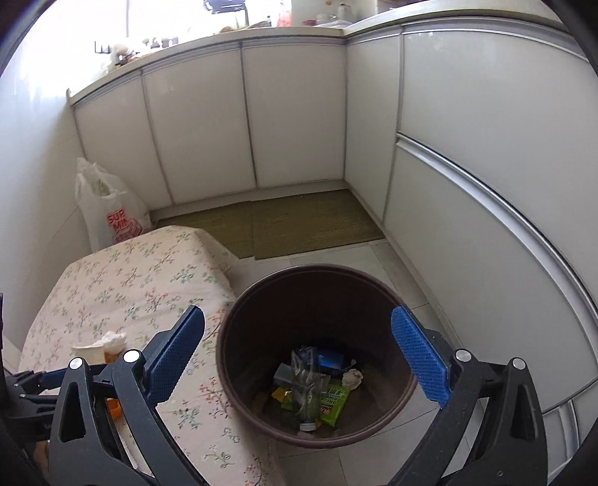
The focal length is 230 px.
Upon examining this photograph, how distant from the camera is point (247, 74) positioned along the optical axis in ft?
2.205

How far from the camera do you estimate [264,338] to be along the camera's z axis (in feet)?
1.269

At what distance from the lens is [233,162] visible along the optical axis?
89.6 centimetres

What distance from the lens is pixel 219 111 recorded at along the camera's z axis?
2.436 ft

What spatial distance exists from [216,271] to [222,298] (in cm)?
10.1

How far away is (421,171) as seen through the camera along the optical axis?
49.0cm

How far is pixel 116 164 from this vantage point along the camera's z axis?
735mm

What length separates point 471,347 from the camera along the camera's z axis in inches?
14.32

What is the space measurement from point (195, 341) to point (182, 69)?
37.09 inches

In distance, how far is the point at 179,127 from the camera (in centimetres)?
73.8

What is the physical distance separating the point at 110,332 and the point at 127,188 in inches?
30.54

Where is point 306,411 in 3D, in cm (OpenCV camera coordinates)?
(1.4, 33.0, 36.8)

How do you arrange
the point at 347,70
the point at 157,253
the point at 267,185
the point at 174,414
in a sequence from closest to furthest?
1. the point at 174,414
2. the point at 157,253
3. the point at 347,70
4. the point at 267,185

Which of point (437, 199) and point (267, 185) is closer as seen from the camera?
point (437, 199)

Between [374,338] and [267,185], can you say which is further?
[267,185]

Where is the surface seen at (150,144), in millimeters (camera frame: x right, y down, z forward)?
(-616, -410, 741)

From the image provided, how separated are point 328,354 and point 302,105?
0.857 meters
